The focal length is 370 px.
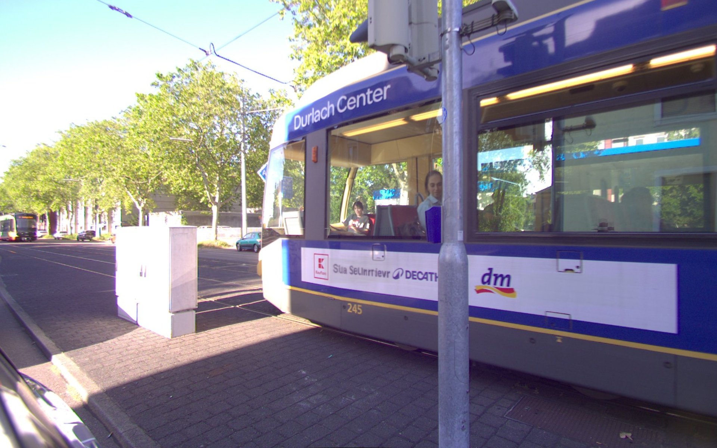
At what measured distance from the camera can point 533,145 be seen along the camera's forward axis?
8.38 feet

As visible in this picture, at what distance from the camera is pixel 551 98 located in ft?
8.90

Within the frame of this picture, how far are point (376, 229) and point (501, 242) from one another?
229cm

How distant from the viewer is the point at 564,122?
2719 mm

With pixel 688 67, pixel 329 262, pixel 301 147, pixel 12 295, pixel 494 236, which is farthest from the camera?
pixel 12 295

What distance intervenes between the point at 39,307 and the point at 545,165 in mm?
8469

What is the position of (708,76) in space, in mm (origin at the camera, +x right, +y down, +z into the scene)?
(2088, -833, 2189)

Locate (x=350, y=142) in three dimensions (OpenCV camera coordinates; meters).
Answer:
(-0.04, -1.38, 6.63)

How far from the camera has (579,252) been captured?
8.44 ft

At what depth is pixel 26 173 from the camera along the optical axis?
202ft

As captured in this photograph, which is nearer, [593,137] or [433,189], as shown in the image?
[593,137]

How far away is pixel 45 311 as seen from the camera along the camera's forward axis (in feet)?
21.2

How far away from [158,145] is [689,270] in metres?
30.8

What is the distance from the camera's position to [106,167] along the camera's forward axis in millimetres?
40265

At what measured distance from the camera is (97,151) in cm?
4041

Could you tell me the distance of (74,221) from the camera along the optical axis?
7926cm

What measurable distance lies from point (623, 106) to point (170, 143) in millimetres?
30288

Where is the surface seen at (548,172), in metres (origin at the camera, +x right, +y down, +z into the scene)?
(1.41, -0.35, 2.69)

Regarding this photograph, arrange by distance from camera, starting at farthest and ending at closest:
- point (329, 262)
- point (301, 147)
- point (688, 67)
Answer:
point (301, 147) → point (329, 262) → point (688, 67)

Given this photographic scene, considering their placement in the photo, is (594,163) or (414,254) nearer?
(594,163)

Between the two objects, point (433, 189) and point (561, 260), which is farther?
point (433, 189)

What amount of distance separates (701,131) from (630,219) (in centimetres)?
59

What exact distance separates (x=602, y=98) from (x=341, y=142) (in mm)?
4499
